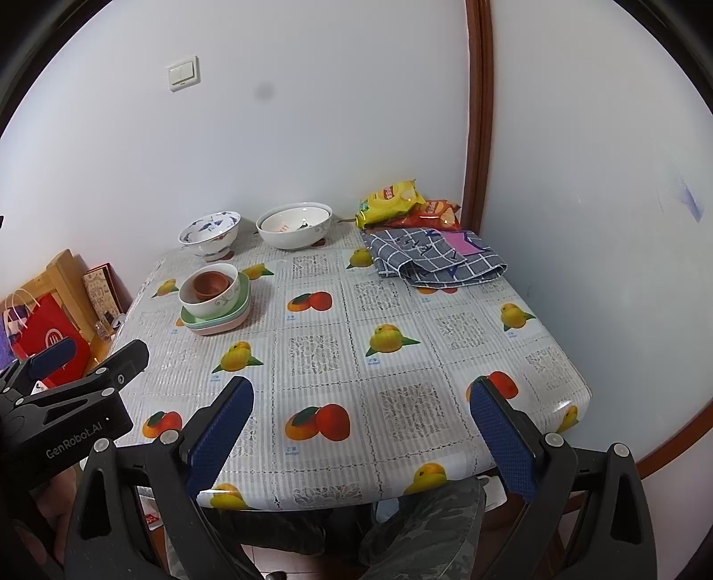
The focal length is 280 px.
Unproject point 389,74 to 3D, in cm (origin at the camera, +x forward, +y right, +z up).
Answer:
(54.2, 7.3, 61.2)

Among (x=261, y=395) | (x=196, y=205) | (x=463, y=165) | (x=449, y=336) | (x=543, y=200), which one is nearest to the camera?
(x=261, y=395)

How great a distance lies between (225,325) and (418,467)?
1.232 ft

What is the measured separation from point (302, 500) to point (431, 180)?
841mm

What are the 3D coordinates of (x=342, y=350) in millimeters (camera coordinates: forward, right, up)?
(419, -31, -72)

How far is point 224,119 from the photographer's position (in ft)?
1.774

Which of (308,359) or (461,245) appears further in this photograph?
(461,245)

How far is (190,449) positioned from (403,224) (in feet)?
2.284

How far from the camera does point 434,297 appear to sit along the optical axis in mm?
510

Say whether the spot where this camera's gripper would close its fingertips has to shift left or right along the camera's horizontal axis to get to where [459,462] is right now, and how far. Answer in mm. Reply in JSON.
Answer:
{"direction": "right", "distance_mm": 117}

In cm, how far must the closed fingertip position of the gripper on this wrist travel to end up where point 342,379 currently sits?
26.1

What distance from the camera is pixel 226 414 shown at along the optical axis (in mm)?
87

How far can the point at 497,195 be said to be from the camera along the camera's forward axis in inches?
27.15

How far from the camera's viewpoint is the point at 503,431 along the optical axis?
0.082 metres

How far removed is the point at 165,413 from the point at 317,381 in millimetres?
253

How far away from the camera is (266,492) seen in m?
0.254

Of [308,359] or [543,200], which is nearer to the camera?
[308,359]

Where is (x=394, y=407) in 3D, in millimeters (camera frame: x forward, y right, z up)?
(346, 43, -136)

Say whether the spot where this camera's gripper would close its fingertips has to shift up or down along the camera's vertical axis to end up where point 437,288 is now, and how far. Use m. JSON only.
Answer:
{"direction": "up", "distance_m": 0.067}

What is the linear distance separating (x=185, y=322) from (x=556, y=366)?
0.642m

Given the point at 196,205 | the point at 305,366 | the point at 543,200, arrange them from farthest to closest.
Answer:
the point at 196,205
the point at 543,200
the point at 305,366

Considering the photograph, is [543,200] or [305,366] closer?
[305,366]

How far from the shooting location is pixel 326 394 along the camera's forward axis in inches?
14.24

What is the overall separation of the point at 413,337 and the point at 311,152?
55.9 centimetres

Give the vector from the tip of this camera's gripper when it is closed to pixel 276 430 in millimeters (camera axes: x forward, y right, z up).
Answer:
(190, -113, -128)

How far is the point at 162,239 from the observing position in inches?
27.47

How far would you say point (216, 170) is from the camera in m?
0.623
